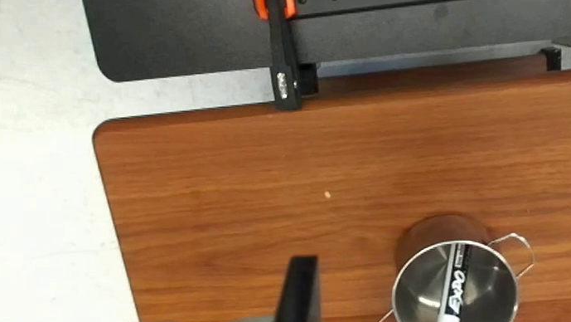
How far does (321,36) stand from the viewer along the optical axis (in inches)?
19.34

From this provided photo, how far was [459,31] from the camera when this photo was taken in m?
0.46

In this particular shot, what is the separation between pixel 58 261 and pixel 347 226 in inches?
43.53

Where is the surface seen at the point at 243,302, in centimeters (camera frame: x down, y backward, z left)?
(12.6, -54.6, 3.7)

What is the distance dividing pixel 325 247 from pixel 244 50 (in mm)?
176

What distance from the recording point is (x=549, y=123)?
1.499ft

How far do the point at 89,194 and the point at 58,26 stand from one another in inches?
13.71

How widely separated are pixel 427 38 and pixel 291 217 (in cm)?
18.4

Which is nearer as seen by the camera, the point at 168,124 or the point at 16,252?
the point at 168,124

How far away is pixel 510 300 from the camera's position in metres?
0.43

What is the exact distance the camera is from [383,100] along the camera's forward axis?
484 millimetres

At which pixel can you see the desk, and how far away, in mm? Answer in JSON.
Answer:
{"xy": [556, 154], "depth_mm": 461}

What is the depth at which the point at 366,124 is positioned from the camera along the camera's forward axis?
1.601 ft

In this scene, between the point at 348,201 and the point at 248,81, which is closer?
the point at 348,201

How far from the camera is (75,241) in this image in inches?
56.27

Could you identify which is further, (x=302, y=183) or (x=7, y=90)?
(x=7, y=90)

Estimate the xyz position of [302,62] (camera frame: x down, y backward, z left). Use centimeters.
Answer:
(-7.8, -49.9, -1.5)

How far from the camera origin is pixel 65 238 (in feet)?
4.70
